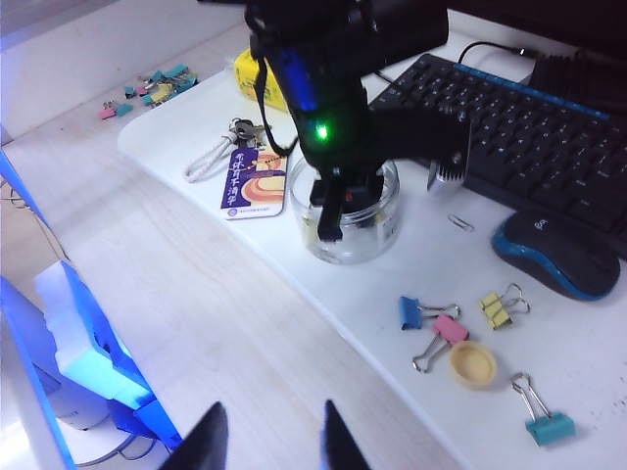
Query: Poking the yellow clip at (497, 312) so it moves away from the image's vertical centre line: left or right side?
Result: Left.
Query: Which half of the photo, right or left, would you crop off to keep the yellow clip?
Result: Left.
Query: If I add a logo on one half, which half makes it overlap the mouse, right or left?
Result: Right.
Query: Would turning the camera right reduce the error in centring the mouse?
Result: Yes.
